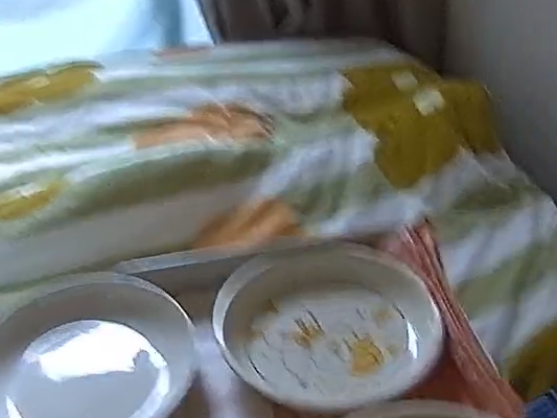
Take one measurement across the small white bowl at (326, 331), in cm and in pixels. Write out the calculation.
True size ~ 17.2 cm
Edge pixels: (219, 345), (439, 314)
Apparent size = sqrt((439 - 219)**2 + (345 - 314)**2) = 222 px
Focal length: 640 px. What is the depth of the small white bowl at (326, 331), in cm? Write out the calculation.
Distance = focal length * true size / apparent size = 640 * 17.2 / 222 = 49.6 cm
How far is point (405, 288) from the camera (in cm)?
51.9
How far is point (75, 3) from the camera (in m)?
1.57
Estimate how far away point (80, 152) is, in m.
1.11
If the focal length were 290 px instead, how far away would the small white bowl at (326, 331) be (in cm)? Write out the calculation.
Distance = focal length * true size / apparent size = 290 * 17.2 / 222 = 22.5 cm
